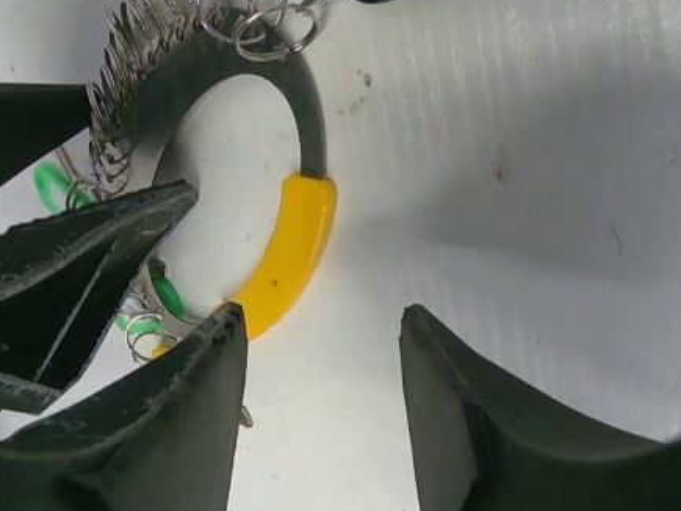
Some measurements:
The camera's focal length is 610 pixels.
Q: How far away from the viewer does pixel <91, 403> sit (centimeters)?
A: 8.6 cm
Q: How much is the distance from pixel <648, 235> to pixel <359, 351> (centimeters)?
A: 9.4 cm
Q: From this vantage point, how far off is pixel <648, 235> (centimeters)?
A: 13.2 cm
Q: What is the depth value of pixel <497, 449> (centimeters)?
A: 7.1 cm
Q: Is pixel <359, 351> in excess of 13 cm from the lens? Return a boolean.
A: True
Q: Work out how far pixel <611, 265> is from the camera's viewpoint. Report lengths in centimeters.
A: 13.9 cm
